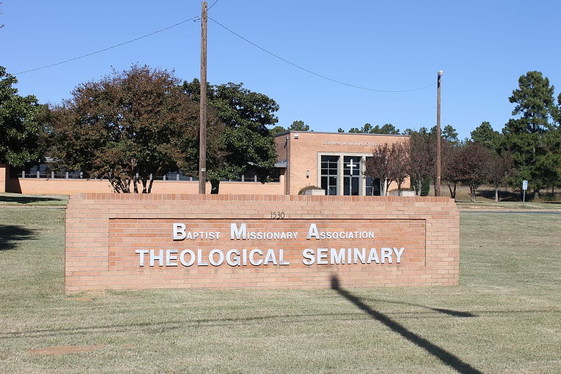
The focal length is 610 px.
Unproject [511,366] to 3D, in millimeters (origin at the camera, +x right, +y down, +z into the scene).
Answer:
(2334, 1811, 6121)

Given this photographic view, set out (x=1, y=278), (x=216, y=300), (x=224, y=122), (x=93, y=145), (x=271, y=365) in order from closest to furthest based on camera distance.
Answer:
(x=271, y=365) → (x=216, y=300) → (x=1, y=278) → (x=93, y=145) → (x=224, y=122)

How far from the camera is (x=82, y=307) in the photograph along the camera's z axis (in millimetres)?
8852

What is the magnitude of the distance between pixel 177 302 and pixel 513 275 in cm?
809

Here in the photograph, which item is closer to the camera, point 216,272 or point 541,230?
point 216,272

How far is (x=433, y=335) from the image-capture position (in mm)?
7324

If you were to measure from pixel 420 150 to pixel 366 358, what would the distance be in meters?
49.5

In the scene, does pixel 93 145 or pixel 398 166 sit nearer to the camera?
pixel 93 145

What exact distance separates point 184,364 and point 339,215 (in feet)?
18.6

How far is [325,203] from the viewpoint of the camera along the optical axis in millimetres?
11055

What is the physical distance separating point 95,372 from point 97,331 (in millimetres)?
1702

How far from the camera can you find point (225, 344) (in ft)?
22.2

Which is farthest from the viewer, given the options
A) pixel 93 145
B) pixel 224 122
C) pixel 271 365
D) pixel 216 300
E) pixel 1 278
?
pixel 224 122

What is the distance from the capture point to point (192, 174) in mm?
33469

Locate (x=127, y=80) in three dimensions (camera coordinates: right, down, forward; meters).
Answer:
(-6.78, -4.71, 26.83)

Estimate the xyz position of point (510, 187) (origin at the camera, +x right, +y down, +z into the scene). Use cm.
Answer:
(2824, 0, 7425)

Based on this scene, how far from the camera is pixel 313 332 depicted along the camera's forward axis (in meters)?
7.41

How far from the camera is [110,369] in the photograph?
5.75 meters

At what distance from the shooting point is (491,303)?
9758 mm

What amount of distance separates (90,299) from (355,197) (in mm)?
4890

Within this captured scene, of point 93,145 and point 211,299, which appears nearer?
point 211,299

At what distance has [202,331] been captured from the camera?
7.41 meters

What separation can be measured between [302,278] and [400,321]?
119 inches
